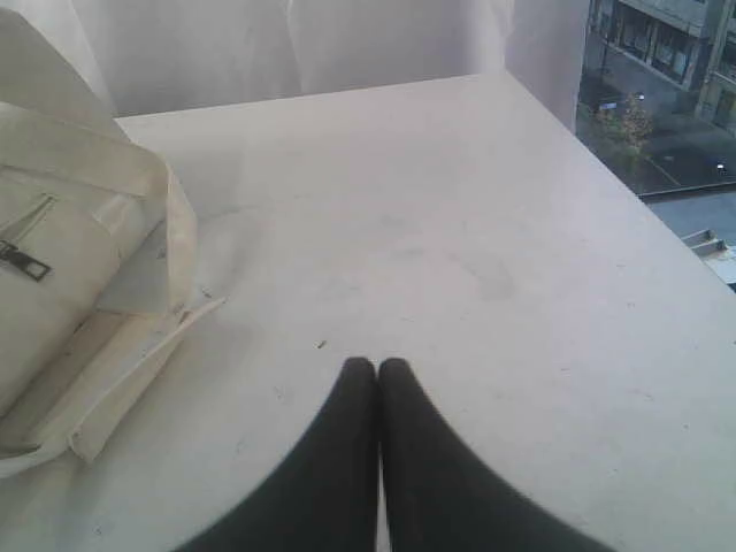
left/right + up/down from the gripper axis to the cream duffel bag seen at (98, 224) It's 0.182 m left and 0.045 m down in the gripper's frame.
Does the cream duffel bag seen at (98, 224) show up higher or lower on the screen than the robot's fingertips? The cream duffel bag seen at (98, 224) is higher in the photo.
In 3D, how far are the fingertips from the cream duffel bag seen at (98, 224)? About 0.331 m straight-line.
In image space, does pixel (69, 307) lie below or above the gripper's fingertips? In the frame, pixel (69, 307) is above the gripper's fingertips.
